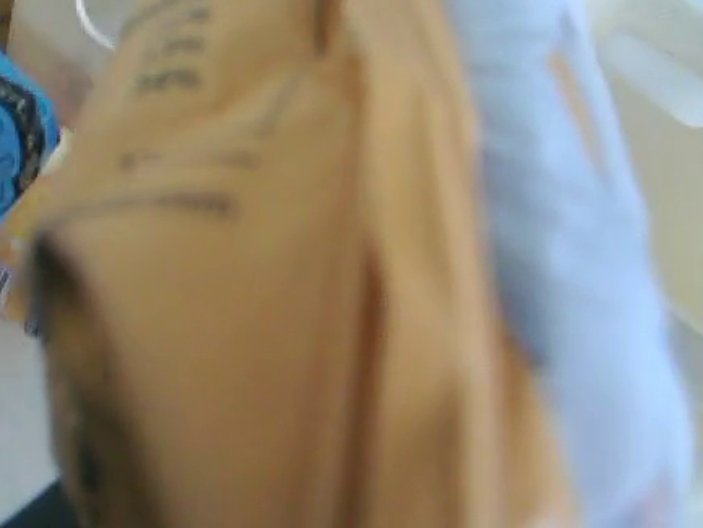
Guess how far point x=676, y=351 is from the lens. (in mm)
255 mm
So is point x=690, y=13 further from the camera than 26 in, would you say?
nope
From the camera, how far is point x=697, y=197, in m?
0.456 m
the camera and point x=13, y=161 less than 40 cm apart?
yep
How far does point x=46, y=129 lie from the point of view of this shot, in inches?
8.5 in
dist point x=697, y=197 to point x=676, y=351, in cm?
23.1 cm
